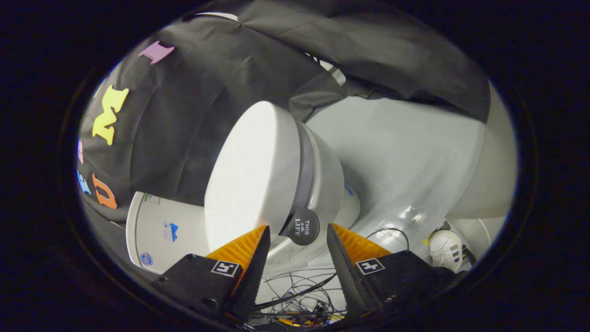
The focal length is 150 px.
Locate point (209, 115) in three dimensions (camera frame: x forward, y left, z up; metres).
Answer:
(0.665, 0.499, 0.336)

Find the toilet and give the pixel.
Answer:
[325,184]

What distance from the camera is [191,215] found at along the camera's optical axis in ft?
1.347

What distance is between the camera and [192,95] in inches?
21.64

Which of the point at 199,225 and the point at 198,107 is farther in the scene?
the point at 198,107

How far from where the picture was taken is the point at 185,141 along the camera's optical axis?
2.192 ft

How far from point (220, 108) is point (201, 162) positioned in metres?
0.397

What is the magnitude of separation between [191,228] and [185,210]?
9.1 centimetres

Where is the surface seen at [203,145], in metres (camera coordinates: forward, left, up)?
(0.740, 0.572, 0.149)

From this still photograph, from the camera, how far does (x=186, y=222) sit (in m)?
0.366

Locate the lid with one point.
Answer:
[251,173]

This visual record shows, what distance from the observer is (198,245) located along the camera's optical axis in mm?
322

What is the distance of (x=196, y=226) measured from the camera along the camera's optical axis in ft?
1.265

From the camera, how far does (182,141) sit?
656 millimetres

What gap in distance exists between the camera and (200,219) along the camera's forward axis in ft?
1.379

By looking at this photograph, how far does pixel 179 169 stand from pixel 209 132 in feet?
1.167

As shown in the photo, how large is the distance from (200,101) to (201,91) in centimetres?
6.3
